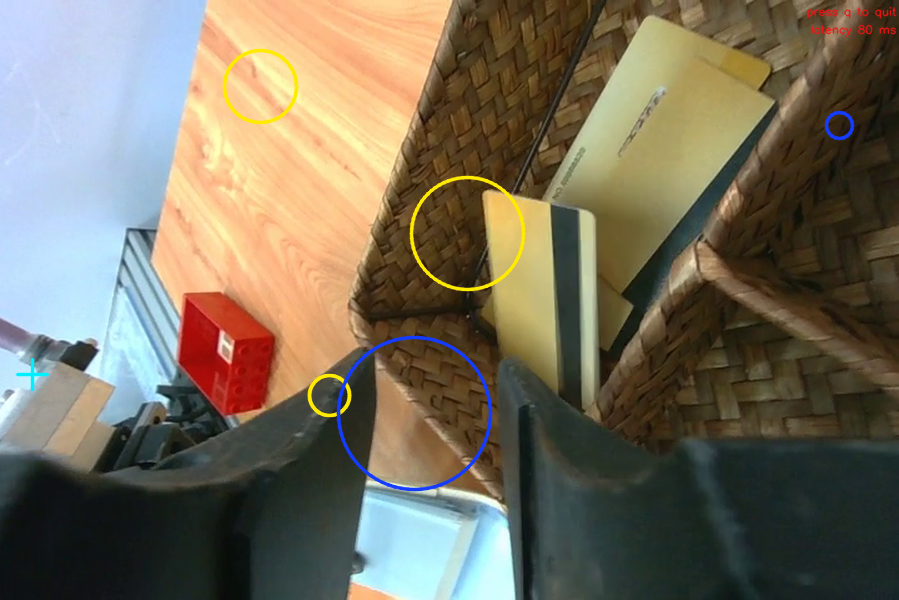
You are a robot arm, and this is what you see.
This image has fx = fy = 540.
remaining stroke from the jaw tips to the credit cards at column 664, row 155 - 9.0cm
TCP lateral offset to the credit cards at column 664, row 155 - 8.5cm right
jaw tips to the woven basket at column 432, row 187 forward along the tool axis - 8.9cm
